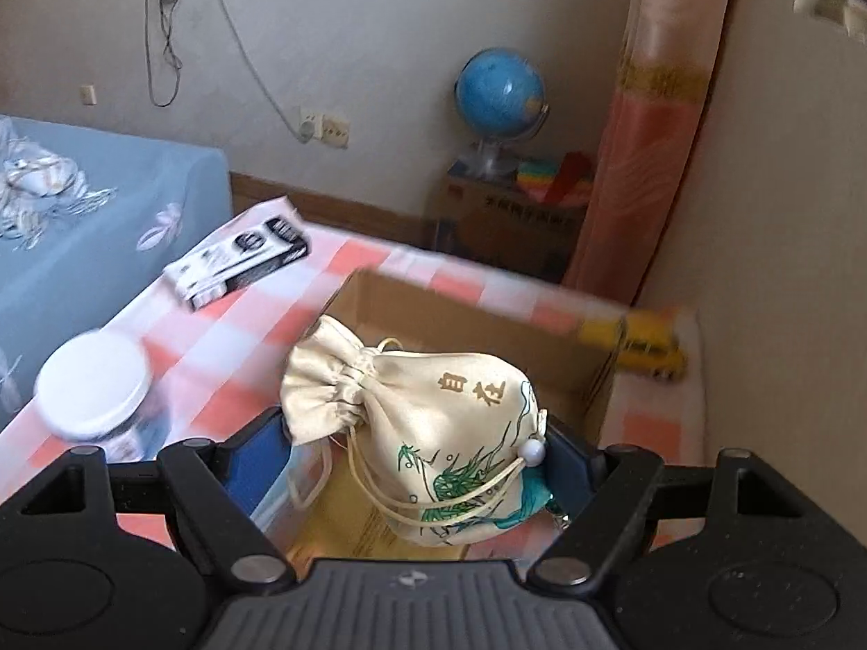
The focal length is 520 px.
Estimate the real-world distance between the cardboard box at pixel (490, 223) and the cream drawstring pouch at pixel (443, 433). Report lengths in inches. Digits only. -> 41.4
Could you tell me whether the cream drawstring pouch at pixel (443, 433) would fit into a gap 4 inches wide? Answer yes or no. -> yes
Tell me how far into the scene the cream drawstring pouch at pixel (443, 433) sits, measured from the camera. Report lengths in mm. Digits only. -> 129
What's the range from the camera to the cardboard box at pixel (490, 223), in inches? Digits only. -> 45.2
